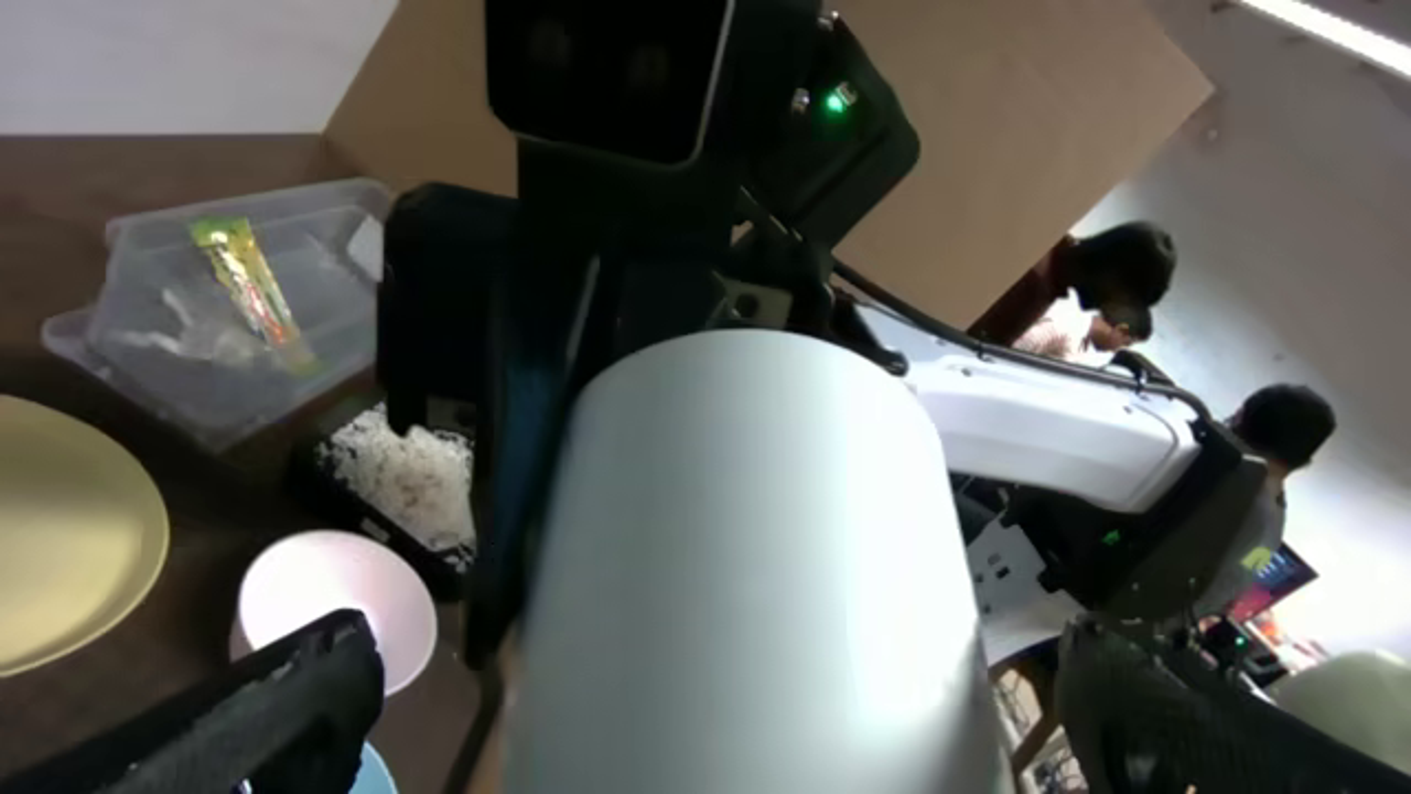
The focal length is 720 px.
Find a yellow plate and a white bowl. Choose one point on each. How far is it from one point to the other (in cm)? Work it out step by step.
Yellow plate: pixel (84, 537), depth ≈ 41.5 cm
White bowl: pixel (325, 572), depth ≈ 47.6 cm
Offset in the image plane ≈ 11.4 cm
Depth offset = 47.6 - 41.5 = 6.1 cm
Straight-line distance = sqrt(offset in the image plane^2 + depth offset^2) = sqrt(11.4^2 + 6.1^2) = 12.9 cm
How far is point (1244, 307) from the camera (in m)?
3.610
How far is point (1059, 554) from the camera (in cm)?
38.6
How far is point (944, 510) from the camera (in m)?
0.107
